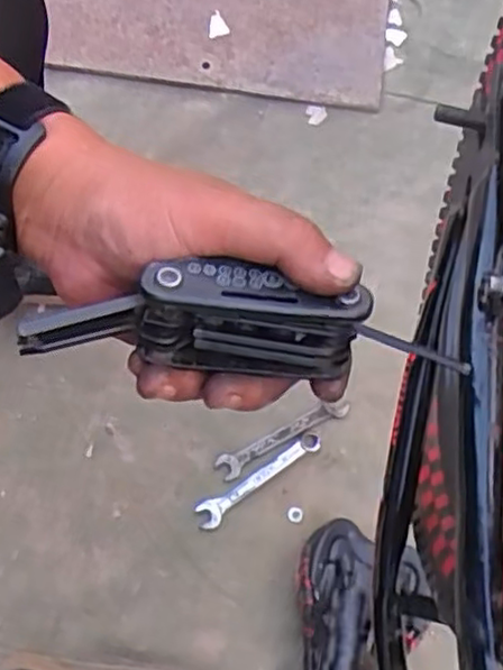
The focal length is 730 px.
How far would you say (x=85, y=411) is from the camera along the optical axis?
80.7 centimetres

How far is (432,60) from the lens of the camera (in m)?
0.911

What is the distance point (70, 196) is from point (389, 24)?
0.756 m

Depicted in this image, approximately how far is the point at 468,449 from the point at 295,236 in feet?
0.395

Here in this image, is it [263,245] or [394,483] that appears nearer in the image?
[263,245]

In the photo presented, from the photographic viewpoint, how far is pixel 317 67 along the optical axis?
2.951ft

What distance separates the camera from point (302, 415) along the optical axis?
805mm

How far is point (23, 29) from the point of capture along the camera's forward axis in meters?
0.434

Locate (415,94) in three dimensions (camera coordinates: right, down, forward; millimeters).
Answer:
(204, -299, 899)

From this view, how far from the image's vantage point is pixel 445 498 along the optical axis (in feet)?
1.461

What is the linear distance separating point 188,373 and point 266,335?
3.6cm

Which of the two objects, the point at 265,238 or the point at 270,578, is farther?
the point at 270,578

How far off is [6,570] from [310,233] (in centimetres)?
62.8

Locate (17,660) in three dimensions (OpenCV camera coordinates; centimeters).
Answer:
(-23.3, 32.3, 75.1)

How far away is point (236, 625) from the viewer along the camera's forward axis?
756mm

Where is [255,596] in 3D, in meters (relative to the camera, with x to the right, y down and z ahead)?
(0.004, 0.266, 0.768)

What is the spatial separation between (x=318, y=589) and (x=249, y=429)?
0.175m

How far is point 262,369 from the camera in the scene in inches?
11.89

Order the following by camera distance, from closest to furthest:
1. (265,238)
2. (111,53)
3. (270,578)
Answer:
(265,238) < (270,578) < (111,53)

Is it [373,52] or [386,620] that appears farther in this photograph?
[373,52]

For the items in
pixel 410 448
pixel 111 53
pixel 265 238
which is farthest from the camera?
pixel 111 53

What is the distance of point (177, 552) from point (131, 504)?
0.070 m

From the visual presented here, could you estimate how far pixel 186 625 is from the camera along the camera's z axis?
2.480 ft
